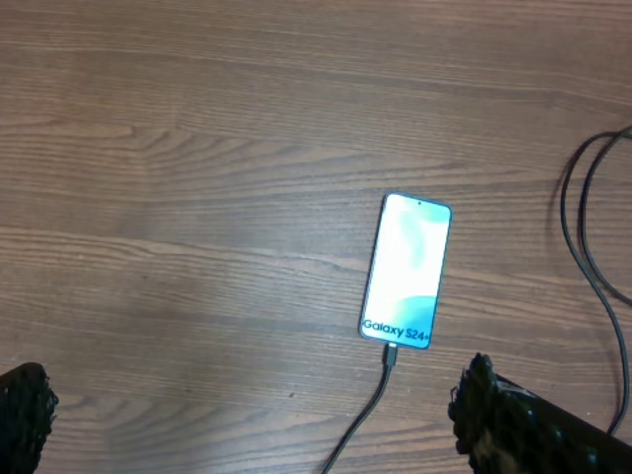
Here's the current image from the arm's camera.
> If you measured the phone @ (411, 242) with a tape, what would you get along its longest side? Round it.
I'd say 16 centimeters.
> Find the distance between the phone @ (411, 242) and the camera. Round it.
Looks like 46 centimeters.
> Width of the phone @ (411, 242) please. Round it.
It measures about 7 centimeters.
